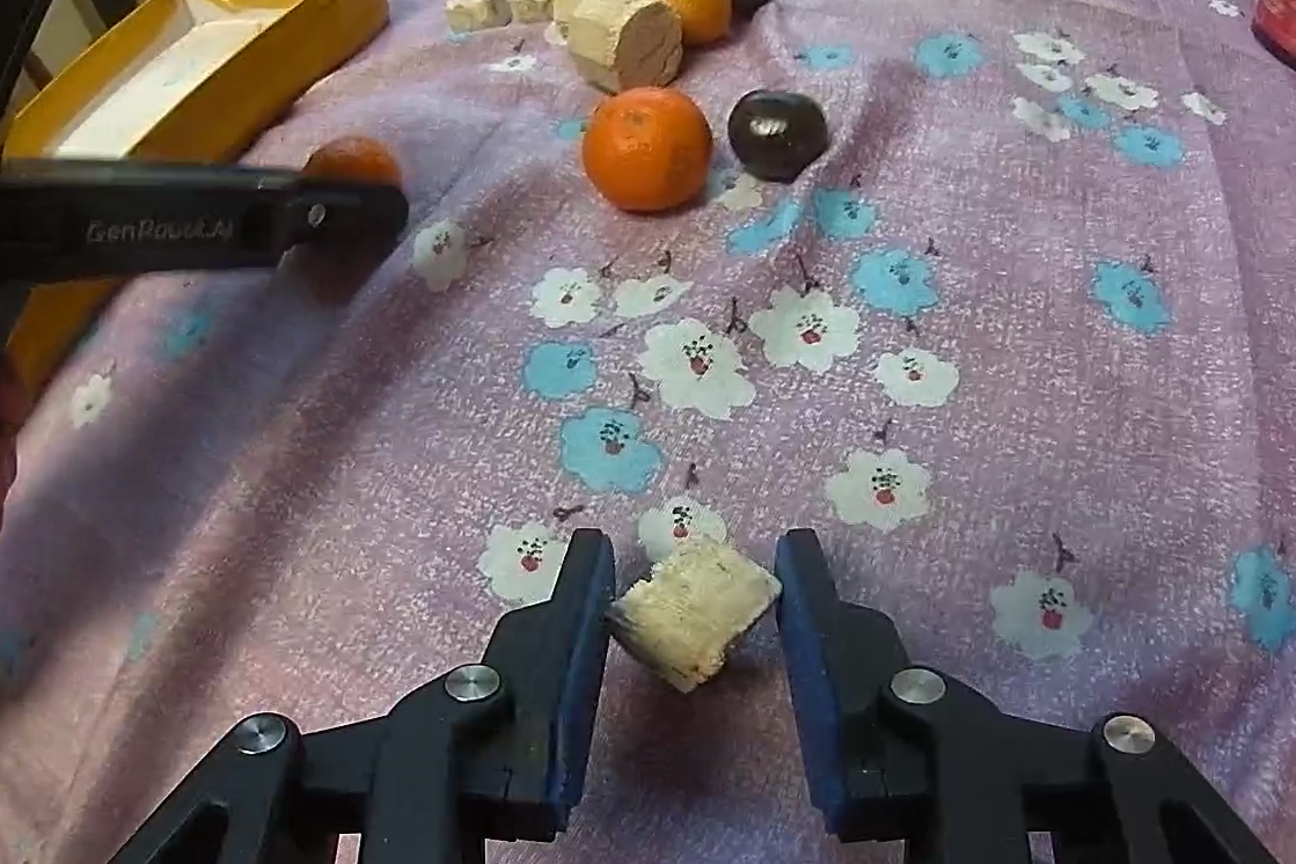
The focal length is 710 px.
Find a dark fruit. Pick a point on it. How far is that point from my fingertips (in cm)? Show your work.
Where the fingertips would meet: pixel (691, 561), depth ~ 12.9 cm
Dark fruit: pixel (778, 127), depth ~ 18.6 cm
Ahead = object depth - fingertip depth = 18.6 - 12.9 = 5.7 cm
Right of the fingertips ~ 2.4 cm
Down from the fingertips ~ -10.1 cm
Total distance = sqrt(ahead**2 + right**2 + down**2) = sqrt(5.7**2 + 2.4**2 + (-10.1)**2) = 11.8 cm
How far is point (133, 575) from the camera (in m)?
0.147
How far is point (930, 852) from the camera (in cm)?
5.4
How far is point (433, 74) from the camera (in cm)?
26.5
